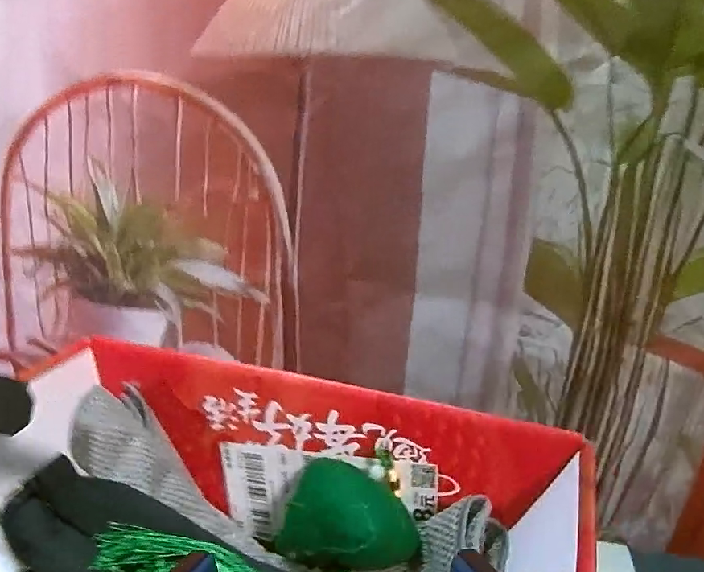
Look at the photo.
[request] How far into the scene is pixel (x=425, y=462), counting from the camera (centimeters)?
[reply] About 31.9 cm
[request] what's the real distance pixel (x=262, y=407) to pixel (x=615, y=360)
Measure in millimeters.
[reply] About 328 mm
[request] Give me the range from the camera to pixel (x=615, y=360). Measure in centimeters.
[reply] About 50.2 cm
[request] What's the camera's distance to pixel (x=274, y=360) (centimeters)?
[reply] About 62.6 cm
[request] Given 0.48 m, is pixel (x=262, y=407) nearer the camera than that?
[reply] Yes
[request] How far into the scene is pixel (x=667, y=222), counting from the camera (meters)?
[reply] About 0.461 m
